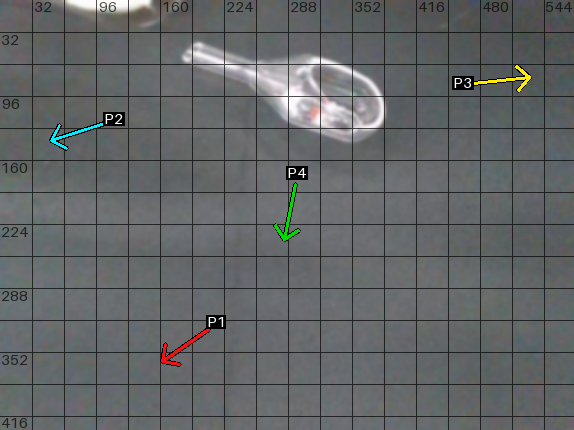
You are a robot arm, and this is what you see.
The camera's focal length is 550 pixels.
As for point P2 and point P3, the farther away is point P3.
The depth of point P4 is 26.3 centimeters.
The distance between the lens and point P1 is 22.6 centimeters.
